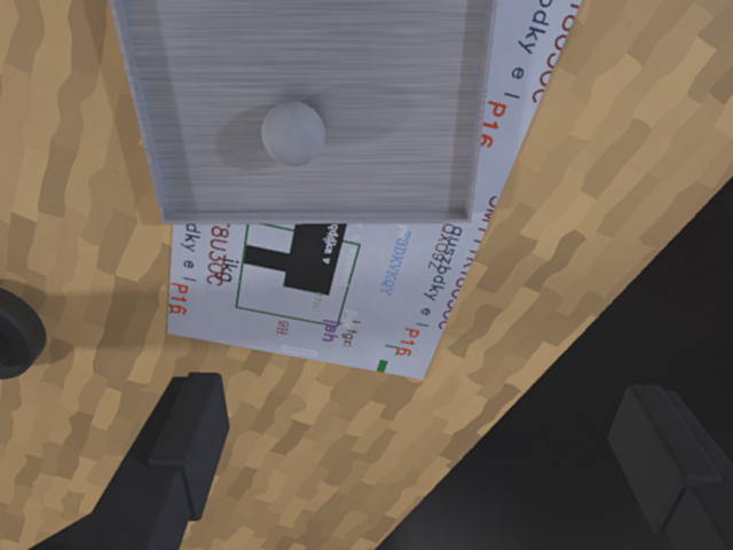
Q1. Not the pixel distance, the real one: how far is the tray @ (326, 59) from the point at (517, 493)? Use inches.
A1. ~78.6 inches

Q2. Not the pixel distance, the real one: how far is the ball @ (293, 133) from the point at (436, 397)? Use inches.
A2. ~11.5 inches

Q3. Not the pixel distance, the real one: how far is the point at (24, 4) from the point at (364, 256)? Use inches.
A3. ~10.6 inches

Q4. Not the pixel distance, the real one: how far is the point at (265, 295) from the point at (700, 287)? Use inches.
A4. ~57.5 inches

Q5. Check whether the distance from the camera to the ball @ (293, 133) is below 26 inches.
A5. Yes

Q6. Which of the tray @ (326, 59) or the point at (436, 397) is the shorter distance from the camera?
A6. The tray @ (326, 59)

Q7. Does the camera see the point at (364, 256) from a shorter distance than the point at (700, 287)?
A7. Yes

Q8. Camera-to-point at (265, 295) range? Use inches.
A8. ~16.6 inches

